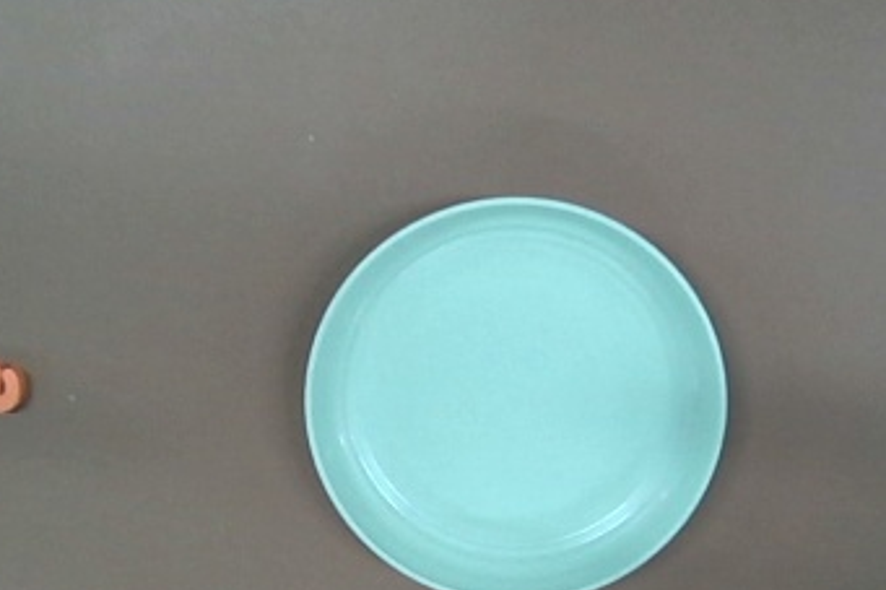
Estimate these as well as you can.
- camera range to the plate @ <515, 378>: 491 millimetres
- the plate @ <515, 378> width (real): 203 millimetres
